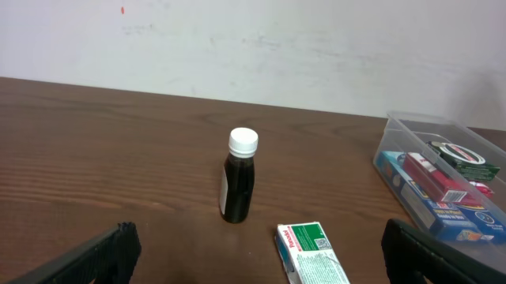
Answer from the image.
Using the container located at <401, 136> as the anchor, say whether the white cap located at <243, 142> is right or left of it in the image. left
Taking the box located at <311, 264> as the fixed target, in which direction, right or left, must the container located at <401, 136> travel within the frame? left
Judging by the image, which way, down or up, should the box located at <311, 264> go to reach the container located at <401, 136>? up
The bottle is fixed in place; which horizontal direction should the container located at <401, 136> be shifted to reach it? left
